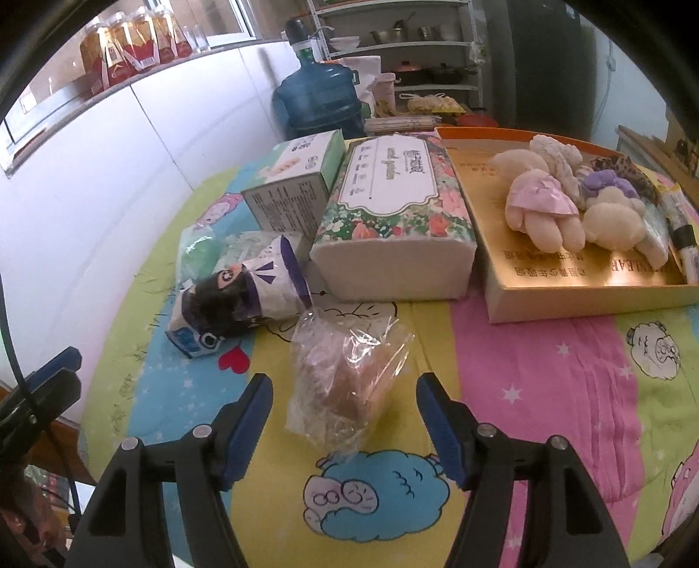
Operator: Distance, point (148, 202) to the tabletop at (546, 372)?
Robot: 521mm
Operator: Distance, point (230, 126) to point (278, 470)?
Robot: 693mm
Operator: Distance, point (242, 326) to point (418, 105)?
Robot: 1377mm
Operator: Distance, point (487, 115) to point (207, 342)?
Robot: 2309mm
